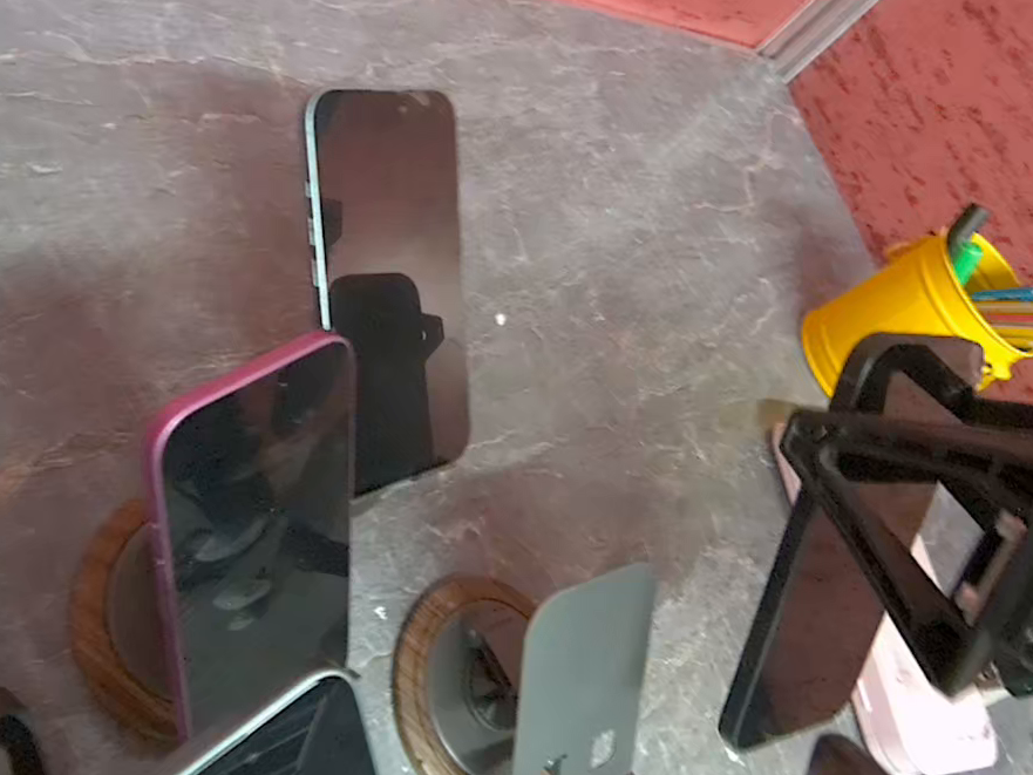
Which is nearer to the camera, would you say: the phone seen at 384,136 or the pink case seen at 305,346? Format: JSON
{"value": "pink case"}

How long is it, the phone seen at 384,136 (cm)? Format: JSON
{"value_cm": 14.4}

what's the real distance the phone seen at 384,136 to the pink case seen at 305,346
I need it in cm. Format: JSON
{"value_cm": 10.5}

